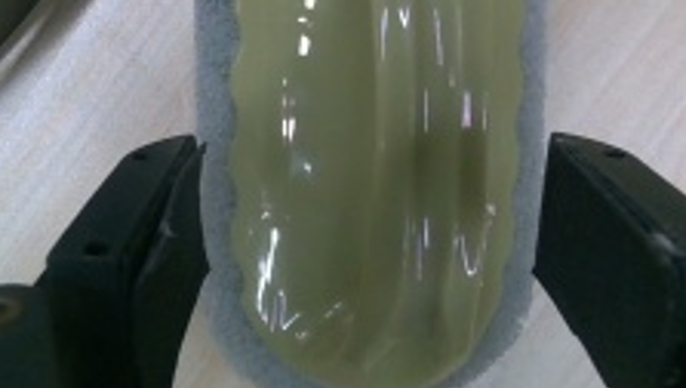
Along the camera's viewing axis, the point at <99, 26> is 15.2 cm out.
The distance between the lens and the point at <666, 377> is 7.7 cm.
The image puts the point at <23, 137> at a depth of 15.3 cm.
The image puts the point at <158, 44> at a depth of 15.5 cm.
From where the picture was taken, the point at <499, 100> is about 12.3 cm away.
The camera is separated from the point at <558, 72> by 17.7 cm.
